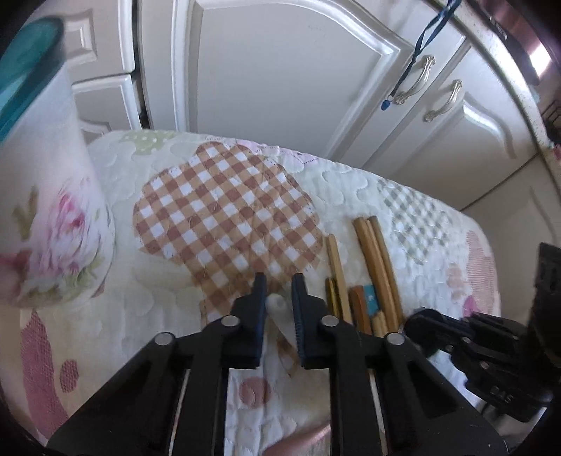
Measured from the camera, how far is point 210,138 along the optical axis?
0.543ft

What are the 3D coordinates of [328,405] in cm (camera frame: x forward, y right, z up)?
(10.5, 3.4, -11.6)

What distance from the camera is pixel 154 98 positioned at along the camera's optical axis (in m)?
0.27

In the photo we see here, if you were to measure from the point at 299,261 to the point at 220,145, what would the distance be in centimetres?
11.0

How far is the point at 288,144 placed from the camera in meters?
0.38

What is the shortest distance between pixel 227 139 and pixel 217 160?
0.03m

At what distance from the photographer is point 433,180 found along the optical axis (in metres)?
0.42

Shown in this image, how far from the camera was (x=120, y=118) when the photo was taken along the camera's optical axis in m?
0.26

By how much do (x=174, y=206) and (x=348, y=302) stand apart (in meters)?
0.14

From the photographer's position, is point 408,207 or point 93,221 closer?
point 93,221

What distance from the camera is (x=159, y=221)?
0.419 ft

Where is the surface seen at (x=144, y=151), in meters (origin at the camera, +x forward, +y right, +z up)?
(0.144, -0.108, 0.064)

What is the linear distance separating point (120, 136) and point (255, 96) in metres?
0.21

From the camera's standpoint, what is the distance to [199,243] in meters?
0.13

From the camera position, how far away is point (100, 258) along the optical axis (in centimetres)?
9.3

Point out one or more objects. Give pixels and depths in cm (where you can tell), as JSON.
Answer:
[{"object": "white floral utensil holder", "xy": [46, 210]}, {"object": "pink spoon handle", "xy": [302, 442]}, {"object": "white spoon", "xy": [279, 309], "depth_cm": 12.6}]

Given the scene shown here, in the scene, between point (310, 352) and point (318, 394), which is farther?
point (318, 394)

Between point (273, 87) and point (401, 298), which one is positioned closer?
point (401, 298)
